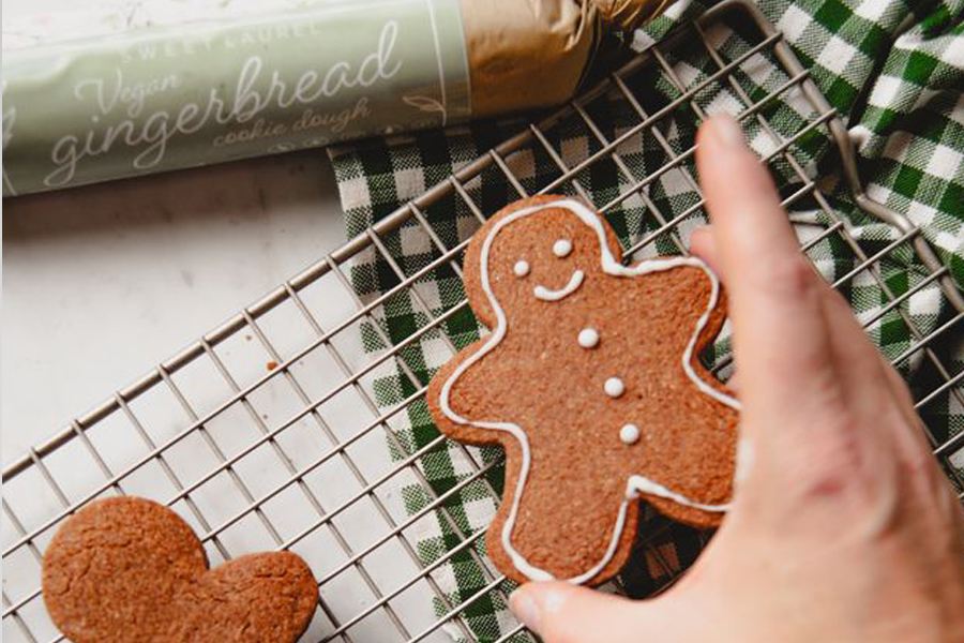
Could you estimate how far the gingerbread man cookie at (588, 389) is from the camera? Reply in plain English.
About 408 millimetres from the camera.
What's the distance from my viewpoint to the surface at (157, 225)? Reply in plain English.
458 millimetres, roughly.
Please report the distance between the lens and the surface at (596, 507). Reply in plain English.
405 millimetres.
From where this photo was taken, how far away is the surface at (64, 77)? Reply in plain English.
About 412 millimetres from the camera.
